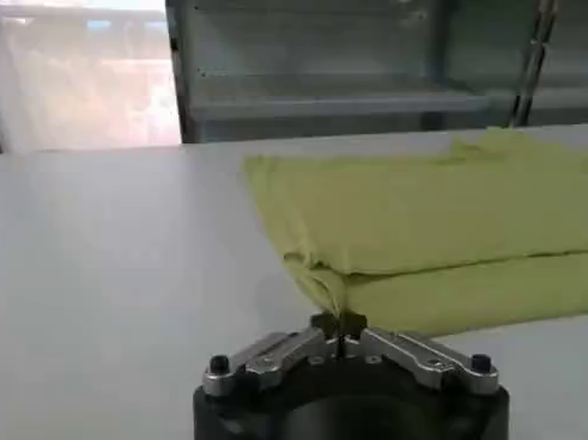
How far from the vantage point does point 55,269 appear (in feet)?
0.856

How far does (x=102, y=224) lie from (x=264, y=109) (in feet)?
2.528

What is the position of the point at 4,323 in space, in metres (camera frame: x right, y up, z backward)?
(-0.155, -0.056, -0.218)

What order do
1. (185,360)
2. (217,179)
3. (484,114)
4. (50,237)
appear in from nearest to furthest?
(185,360)
(50,237)
(217,179)
(484,114)

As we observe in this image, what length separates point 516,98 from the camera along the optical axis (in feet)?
3.687

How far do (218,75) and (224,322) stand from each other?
114.6cm

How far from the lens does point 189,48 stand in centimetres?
127.8

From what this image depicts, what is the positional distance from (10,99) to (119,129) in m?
0.359

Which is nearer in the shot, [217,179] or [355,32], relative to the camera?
[217,179]

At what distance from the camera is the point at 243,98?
101.0 centimetres

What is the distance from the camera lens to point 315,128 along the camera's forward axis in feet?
4.773

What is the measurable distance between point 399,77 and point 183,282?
1.288 metres

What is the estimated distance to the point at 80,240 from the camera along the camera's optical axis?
0.956 feet

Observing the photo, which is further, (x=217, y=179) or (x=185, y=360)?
(x=217, y=179)

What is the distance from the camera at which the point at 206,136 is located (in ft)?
4.532

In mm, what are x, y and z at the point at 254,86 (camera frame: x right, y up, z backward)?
(-109, 373, -1117)

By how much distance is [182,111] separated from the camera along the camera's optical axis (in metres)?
0.919
